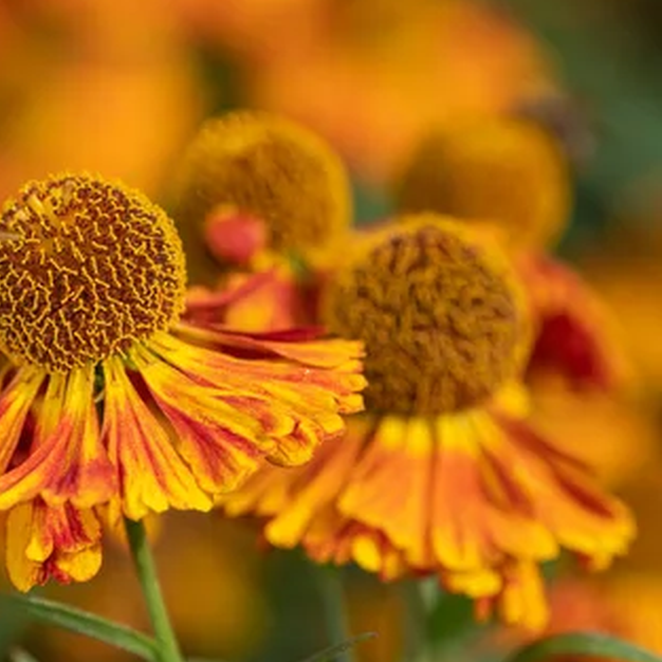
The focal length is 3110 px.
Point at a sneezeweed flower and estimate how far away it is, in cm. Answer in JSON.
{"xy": [111, 388], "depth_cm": 29.5}
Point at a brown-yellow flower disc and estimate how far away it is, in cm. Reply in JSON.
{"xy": [79, 273], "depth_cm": 29.7}
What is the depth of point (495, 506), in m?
0.313
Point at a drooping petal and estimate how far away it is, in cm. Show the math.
Pixel: (144, 453)
Endpoints: (104, 364), (170, 506)
Size in the image = sqrt((170 - 104)^2 + (506 - 364)^2) = 157 px
Actual size: about 1.4 cm
Depth = focal length * actual size / size in the image = 3110 * 1.4 / 157 = 27.7 cm
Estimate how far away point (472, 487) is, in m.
0.315
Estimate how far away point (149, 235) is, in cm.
29.9
